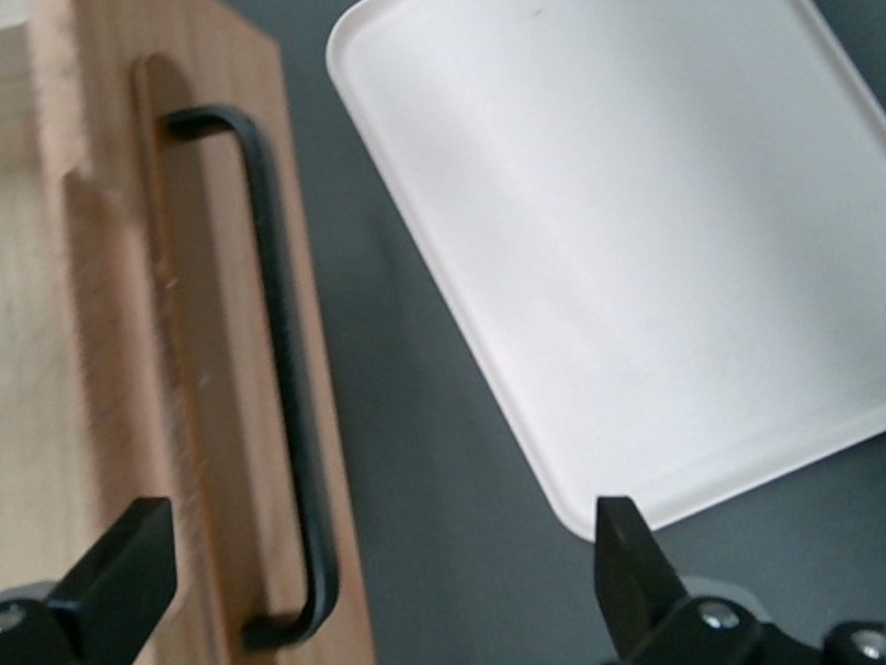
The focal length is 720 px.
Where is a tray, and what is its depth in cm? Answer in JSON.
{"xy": [708, 280], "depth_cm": 43.1}
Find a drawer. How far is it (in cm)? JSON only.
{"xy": [47, 354], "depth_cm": 31.1}
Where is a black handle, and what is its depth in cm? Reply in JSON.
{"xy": [267, 634], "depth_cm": 21.4}
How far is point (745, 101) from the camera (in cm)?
42.9
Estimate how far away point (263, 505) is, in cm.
23.7
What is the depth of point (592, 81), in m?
0.453
